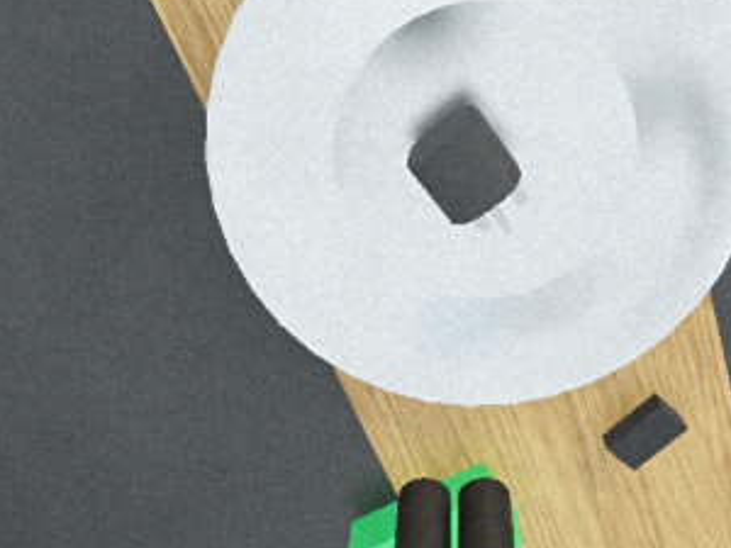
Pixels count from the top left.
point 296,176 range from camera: 386 millimeters
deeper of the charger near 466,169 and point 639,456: point 639,456
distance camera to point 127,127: 392 millimeters
